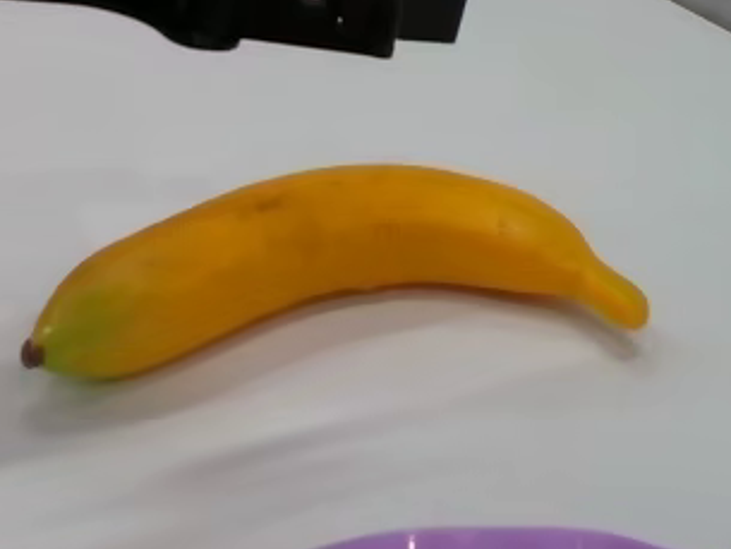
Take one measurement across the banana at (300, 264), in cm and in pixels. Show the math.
True size ~ 17.7 cm
Endpoints: (59, 288), (583, 237)
Size in pixels = sqrt((583 - 59)**2 + (288 - 237)**2) = 526 px
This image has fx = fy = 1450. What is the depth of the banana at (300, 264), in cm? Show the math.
Depth = focal length * true size / size in pixels = 1450 * 17.7 / 526 = 48.8 cm
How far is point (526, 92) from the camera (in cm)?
68.6
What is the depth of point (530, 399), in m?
0.454
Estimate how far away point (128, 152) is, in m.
0.571
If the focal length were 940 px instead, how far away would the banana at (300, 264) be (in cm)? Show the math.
Depth = focal length * true size / size in pixels = 940 * 17.7 / 526 = 31.6 cm
